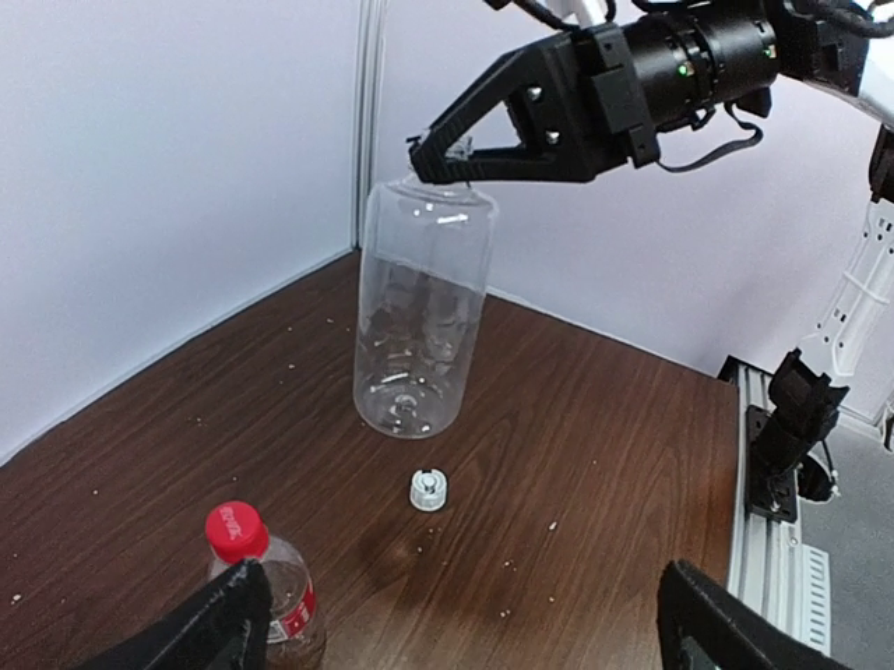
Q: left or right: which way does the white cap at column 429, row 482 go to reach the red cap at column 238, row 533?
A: Left
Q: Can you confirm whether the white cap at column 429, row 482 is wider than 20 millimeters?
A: Yes
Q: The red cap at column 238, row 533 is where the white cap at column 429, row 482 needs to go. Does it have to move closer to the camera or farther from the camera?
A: Closer
